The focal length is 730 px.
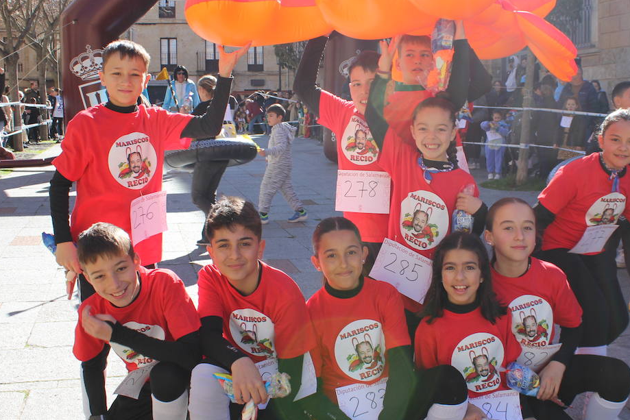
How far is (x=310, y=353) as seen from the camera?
289cm

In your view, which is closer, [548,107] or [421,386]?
[421,386]

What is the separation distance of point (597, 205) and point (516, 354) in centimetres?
91

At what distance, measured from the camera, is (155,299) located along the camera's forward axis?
2871 mm

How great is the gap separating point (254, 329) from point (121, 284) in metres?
0.53

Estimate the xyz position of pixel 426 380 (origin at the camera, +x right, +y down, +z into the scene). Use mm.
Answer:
(422, 644, 2761)

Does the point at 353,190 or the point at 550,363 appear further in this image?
the point at 353,190

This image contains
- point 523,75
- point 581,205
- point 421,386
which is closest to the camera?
point 421,386

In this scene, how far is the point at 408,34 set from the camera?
3159 millimetres

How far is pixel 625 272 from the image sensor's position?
6.26 meters

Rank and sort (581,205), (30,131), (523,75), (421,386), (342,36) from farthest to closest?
(30,131) → (523,75) → (342,36) → (581,205) → (421,386)

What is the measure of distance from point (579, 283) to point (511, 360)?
2.00 ft

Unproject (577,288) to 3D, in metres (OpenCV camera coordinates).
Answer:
(1.19, 0.36, 3.28)

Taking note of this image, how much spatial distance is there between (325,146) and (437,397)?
10907 mm

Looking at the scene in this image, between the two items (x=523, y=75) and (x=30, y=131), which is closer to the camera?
(x=523, y=75)

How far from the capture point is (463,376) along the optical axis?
2814mm

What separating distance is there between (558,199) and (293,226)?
5.32m

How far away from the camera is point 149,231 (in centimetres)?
323

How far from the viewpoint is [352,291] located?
2903mm

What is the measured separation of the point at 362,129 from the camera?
11.6 feet

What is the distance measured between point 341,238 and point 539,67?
40.2ft

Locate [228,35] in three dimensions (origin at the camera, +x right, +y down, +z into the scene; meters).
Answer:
(-0.38, -0.77, 3.24)

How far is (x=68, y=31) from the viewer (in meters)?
10.3
